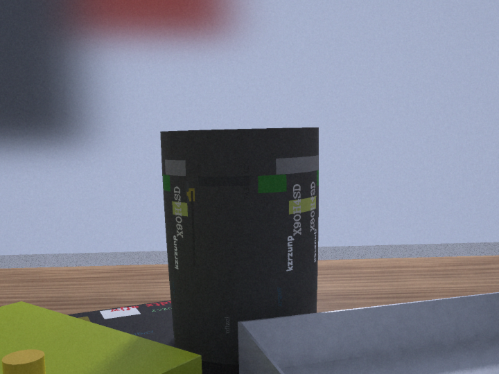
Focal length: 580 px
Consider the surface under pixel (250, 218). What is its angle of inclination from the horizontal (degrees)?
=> approx. 89 degrees
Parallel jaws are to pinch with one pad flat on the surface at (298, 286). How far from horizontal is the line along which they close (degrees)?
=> approx. 2 degrees
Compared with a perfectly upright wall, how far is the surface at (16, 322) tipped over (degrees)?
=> approx. 90 degrees
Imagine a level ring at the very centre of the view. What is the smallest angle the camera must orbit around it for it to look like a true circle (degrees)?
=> approx. 85 degrees
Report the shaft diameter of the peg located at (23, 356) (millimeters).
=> approx. 18 mm
